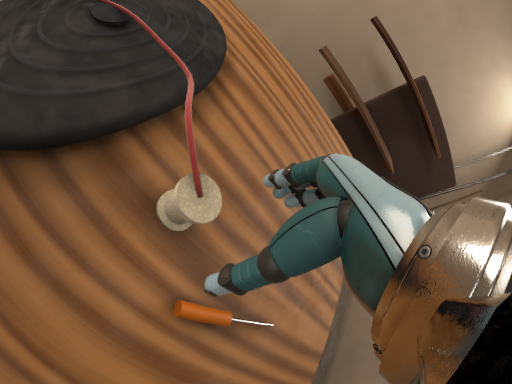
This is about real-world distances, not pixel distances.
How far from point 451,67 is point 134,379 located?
193.1 centimetres

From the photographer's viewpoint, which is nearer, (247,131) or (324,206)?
(324,206)

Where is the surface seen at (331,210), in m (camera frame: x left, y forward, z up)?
(-0.028, 0.077, -0.007)

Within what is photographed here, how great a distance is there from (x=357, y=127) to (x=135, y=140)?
1.414 metres

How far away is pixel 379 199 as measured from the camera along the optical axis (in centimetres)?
6.5

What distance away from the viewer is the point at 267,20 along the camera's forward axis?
48.25 inches

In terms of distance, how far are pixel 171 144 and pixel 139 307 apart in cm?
17.8

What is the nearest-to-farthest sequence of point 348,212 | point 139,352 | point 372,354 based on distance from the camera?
point 348,212 < point 139,352 < point 372,354

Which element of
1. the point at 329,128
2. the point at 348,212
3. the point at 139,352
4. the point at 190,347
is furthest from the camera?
the point at 329,128

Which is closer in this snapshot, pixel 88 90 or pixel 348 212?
pixel 348 212

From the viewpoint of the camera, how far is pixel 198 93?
28.1 cm

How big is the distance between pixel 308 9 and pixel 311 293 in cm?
161.8

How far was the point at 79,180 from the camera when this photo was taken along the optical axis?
15.1cm

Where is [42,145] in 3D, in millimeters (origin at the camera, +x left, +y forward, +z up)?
(185, 118, 40)

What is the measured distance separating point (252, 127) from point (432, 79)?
1.558 metres

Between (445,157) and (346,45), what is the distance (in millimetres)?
1046

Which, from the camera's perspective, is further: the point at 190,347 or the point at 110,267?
the point at 190,347

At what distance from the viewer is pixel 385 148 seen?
1198 mm

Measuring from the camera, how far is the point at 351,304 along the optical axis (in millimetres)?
1750

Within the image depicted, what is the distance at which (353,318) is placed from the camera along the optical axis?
161.7cm

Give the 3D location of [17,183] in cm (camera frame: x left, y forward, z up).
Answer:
(20.9, 10.4, 0.7)

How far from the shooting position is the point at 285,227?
0.088m

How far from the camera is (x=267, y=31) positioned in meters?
1.289
